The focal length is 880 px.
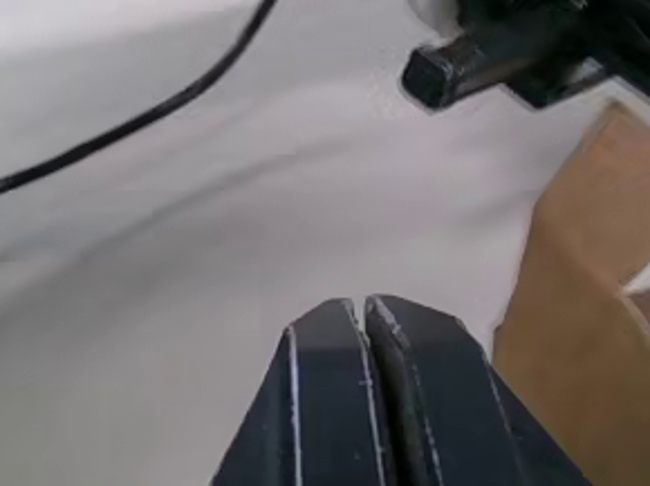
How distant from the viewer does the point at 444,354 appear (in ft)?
0.250

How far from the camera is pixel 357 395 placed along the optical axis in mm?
71

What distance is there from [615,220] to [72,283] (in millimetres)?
197

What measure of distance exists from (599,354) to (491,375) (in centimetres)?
5.0

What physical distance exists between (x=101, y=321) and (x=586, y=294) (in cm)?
17.6

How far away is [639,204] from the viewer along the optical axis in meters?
0.120

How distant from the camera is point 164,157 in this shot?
30.9 cm

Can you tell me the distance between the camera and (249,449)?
6.8cm

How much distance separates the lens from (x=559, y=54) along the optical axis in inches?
8.48

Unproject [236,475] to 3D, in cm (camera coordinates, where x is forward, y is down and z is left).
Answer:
(6.6, 1.8, 0.7)

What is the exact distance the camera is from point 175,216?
289 millimetres

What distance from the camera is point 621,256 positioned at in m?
0.118

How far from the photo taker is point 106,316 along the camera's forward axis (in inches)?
10.40

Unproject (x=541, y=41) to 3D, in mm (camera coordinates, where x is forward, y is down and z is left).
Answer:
(207, -46, -50)

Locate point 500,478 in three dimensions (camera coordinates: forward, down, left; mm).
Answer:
(64, 17, -13)
